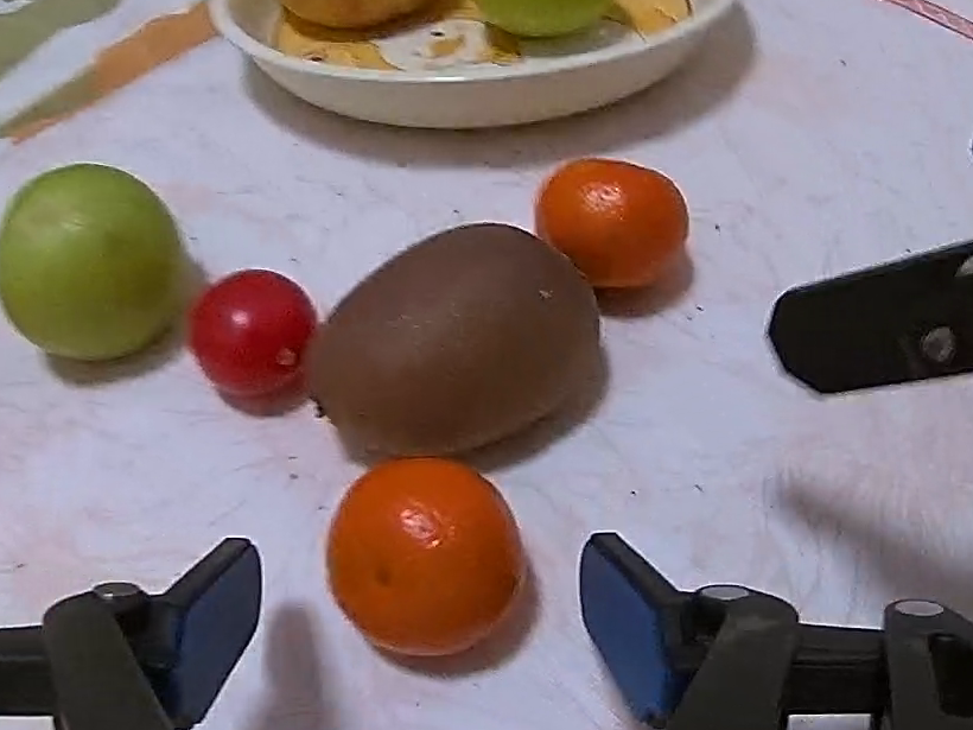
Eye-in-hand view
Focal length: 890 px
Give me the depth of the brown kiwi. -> About 182 millimeters
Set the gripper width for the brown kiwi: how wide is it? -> About 62 millimeters
